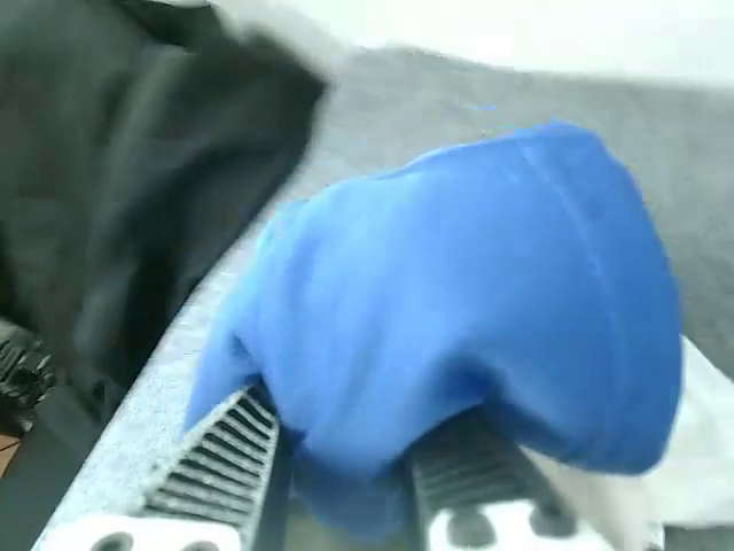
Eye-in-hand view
Taking depth into account, pixel (x=661, y=148) and pixel (x=690, y=170) are 2.2 centimetres apart.
Pixel (x=715, y=313) sits 28.8 centimetres from the camera.
The distance between the camera and pixel (x=149, y=509) comes out to 7.9 centimetres.
The distance from the camera to pixel (x=423, y=497) is 8.2 centimetres.
